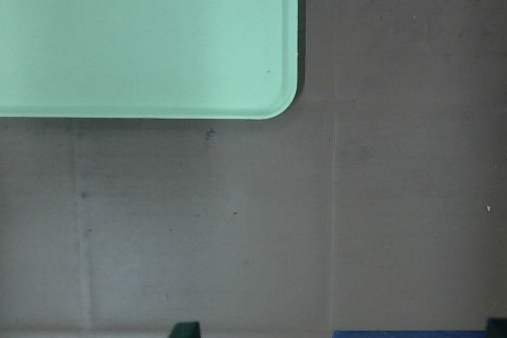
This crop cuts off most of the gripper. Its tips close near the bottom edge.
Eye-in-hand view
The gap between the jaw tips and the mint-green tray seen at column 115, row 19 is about 381 mm.
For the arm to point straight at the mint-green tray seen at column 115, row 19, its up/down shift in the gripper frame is 163 mm up.
